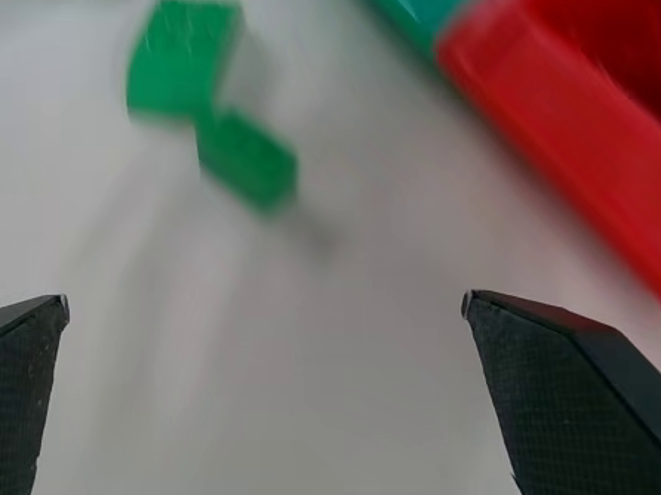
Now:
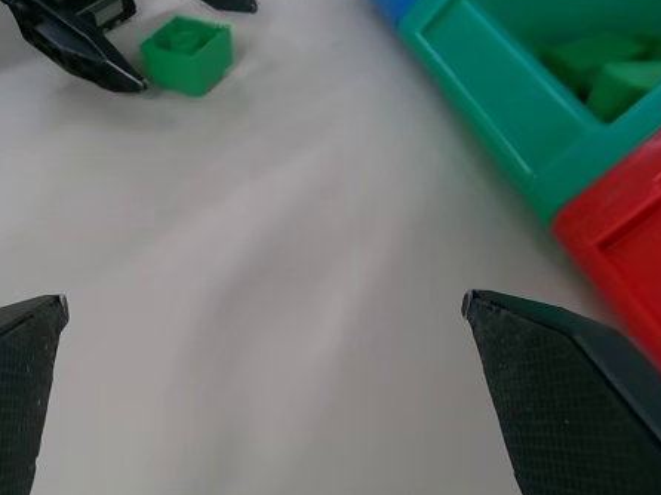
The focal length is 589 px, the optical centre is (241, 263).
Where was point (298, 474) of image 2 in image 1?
[236, 294]
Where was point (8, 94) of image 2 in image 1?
out of view
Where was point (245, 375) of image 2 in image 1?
[175, 220]
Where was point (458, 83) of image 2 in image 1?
out of view
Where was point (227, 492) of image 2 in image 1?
[174, 318]
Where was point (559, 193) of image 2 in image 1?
[439, 28]
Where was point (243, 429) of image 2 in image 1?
[181, 264]
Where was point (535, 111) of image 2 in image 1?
out of view
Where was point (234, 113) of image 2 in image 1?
out of view
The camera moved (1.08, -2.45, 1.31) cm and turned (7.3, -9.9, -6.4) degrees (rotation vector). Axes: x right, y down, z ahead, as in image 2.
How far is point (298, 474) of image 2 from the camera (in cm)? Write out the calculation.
Same point in image 1: (236, 294)
Lens distortion: small
Corrected for the turn = (236, 294) rotated by (-7.3, 9.9, 6.4) degrees = (331, 376)
Disparity in y = 376 − 474 = -98 px
Pixels from centre = 376 − 263 = 113 px
Depth = (focal length × move down − pixels from centre × move ahead) / disparity = (589 × (-2.45) − 113 × 1.31) / (-98) = (-1443.05 − 148.03) / (-98) = -1591.08 / (-98) = 16.2 cm
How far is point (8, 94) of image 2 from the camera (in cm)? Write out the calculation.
Same point in image 1: out of view, so can't triangulate
Depth ≈ 30.5 cm
